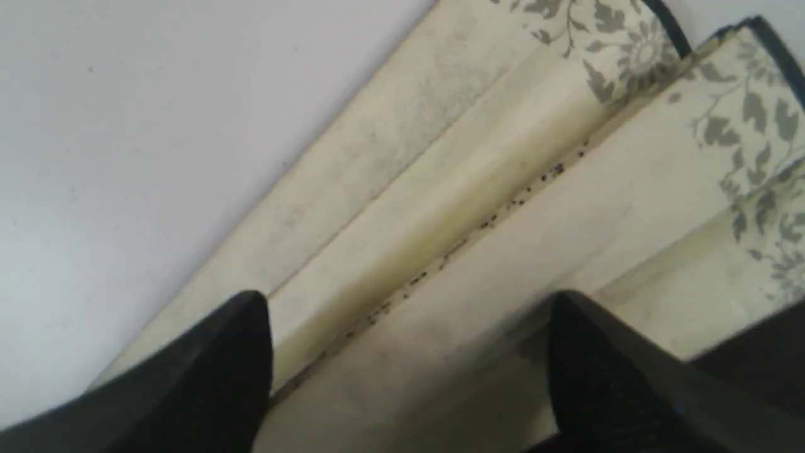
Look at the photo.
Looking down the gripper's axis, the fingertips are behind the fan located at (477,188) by 2.2 centimetres.
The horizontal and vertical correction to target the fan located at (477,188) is 1.7 centimetres right and 2.5 centimetres up.
